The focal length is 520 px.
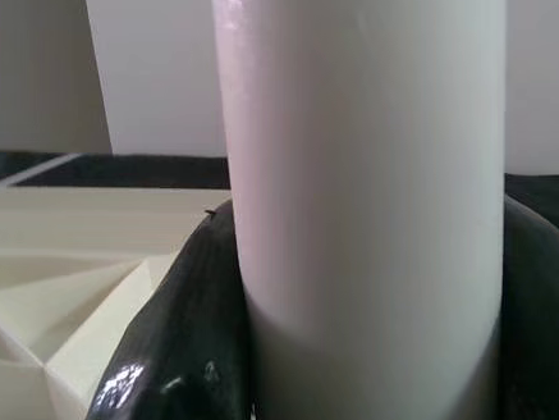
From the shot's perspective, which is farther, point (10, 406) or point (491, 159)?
point (10, 406)

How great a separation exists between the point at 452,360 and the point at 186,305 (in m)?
0.032

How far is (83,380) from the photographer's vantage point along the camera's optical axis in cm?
25.0

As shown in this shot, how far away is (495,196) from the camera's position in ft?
0.198

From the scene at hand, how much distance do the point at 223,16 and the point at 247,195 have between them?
0.022m

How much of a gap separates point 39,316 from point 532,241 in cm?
30.0

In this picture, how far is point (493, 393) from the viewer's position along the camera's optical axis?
0.065 m

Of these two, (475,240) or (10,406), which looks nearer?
(475,240)

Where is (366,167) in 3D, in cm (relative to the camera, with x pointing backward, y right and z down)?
(-5.6, 0.9, -0.5)

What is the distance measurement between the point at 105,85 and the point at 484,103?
0.741 metres

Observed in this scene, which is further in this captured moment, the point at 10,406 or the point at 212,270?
the point at 10,406

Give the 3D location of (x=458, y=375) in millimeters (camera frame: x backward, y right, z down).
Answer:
(-61, 21, 19)

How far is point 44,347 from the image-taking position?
0.928ft

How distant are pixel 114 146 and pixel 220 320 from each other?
0.743 metres

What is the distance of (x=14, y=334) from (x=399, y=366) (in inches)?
11.25

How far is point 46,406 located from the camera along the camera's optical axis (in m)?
0.241

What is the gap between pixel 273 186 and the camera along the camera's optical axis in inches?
2.37

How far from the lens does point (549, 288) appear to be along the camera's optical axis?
0.060 m

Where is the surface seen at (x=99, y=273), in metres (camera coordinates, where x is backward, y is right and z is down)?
(-0.335, -0.112, 0.039)

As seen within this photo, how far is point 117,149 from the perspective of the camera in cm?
76.1

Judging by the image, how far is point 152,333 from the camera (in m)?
0.063
